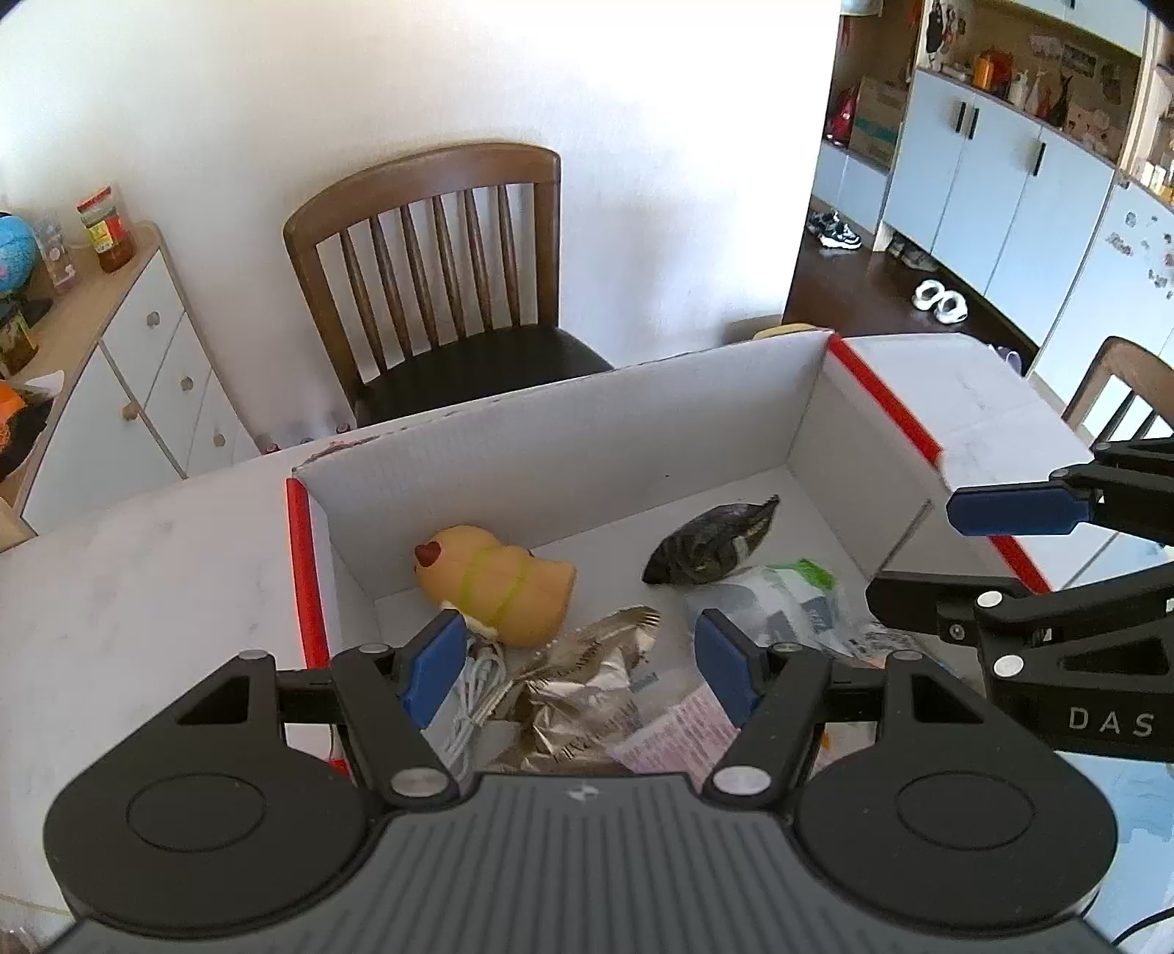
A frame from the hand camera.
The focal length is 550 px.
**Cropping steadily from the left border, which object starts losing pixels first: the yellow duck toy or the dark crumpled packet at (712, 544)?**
the yellow duck toy

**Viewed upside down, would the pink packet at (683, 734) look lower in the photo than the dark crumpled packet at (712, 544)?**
no

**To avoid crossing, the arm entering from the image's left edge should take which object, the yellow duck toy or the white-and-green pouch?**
the yellow duck toy

